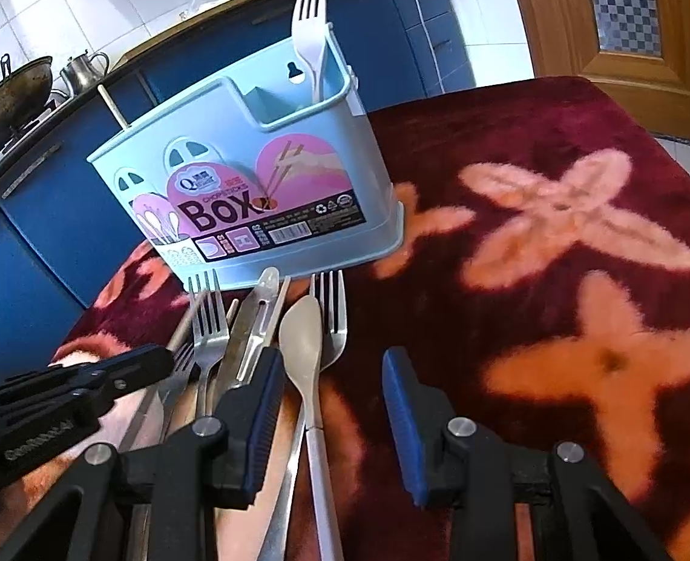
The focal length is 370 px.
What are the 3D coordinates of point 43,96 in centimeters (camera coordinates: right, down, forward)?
(-72.3, -43.4, 58.6)

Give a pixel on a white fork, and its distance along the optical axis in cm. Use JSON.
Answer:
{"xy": [309, 25], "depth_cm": 18.5}

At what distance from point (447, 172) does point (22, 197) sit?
71.7 cm

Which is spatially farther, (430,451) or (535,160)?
(535,160)

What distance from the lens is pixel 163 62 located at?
0.60m

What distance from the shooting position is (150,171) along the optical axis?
208mm

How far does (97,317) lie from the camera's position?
0.32 meters

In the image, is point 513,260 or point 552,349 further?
point 513,260

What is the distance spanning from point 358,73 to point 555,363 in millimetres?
1043

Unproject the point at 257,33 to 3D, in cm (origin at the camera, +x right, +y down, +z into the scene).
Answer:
(-20.1, -57.9, 71.4)

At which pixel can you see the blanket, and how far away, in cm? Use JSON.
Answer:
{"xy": [603, 268], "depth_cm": 15.8}

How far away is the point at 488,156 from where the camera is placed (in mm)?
274

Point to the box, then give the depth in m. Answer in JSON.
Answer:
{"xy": [258, 183], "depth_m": 0.205}

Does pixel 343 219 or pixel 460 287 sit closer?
pixel 460 287

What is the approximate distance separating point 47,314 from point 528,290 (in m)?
0.81

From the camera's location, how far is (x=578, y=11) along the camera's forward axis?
84.5 centimetres

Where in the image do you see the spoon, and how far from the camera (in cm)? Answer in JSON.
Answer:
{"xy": [303, 346], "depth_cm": 18.4}

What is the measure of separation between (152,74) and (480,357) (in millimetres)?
770

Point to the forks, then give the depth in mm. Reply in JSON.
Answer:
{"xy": [210, 345], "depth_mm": 216}

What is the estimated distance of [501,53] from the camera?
4.013ft

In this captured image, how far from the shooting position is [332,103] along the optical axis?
17.4 cm

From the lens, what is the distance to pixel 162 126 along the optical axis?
0.18m
